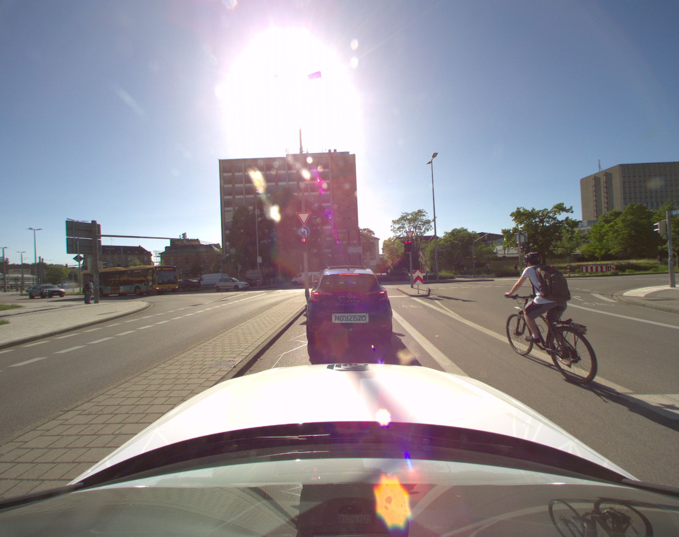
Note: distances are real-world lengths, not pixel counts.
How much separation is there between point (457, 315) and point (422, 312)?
3.62 feet

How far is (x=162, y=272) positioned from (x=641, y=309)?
112 ft

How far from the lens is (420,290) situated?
15158 millimetres

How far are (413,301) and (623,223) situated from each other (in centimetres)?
6084

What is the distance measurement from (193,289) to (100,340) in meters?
30.6

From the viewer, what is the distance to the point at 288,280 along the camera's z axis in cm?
5197

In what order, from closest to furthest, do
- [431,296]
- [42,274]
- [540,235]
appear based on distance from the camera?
[431,296]
[540,235]
[42,274]

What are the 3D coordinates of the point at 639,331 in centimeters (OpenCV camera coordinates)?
(653, 142, 562)

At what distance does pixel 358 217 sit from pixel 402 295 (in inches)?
2695

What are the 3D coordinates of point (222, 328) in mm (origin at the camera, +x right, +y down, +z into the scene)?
(-3311, 1647, 6925)

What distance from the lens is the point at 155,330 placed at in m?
7.22

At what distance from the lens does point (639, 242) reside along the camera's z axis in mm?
45129

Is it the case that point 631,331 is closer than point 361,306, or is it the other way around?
point 361,306

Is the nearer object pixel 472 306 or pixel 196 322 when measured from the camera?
pixel 196 322

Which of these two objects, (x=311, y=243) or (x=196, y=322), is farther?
(x=311, y=243)

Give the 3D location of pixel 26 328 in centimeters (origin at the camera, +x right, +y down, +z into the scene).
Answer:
(-1116, 212, 893)

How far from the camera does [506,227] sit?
48.6 m

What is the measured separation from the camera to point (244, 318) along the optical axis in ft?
26.9

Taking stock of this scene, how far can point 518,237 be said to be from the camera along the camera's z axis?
25206 mm

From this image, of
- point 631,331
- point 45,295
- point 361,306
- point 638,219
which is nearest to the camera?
point 361,306

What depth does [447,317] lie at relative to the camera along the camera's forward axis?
7612 millimetres

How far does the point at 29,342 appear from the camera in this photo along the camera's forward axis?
270 inches

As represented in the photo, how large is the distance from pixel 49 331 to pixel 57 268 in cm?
7155
